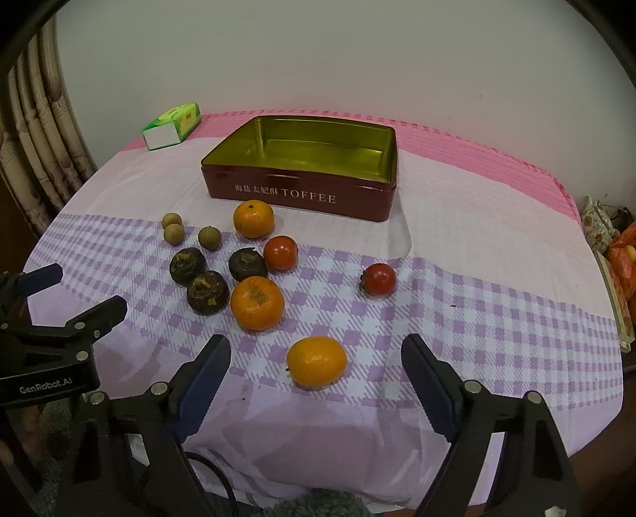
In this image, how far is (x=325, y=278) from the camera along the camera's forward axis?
0.723ft

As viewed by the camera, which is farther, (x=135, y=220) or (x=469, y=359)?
(x=135, y=220)

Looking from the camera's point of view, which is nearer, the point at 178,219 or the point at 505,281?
the point at 505,281

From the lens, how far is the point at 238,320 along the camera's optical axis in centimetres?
17.7

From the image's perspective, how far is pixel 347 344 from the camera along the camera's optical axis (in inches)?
7.27

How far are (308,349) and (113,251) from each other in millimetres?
294

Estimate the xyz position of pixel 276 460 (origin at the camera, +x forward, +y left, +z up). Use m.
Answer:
(0.133, 0.029, -0.134)

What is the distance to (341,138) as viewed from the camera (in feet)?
1.178

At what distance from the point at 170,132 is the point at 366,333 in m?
0.535

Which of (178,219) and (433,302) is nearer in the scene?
(433,302)

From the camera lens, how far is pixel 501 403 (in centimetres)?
5.6

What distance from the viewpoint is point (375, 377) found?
0.552ft

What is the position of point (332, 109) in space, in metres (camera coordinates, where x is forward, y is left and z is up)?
(0.469, -0.034, 0.365)

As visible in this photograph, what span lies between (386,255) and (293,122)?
0.918ft

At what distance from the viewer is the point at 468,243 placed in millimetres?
247

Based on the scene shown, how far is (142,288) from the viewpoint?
0.214 meters

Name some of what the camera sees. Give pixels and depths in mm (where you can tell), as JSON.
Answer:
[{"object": "small orange", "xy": [316, 361], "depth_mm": 150}, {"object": "curtain", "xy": [36, 151]}, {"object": "empty red toffee tin", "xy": [302, 195], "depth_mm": 259}]

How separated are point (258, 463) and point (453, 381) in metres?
0.145
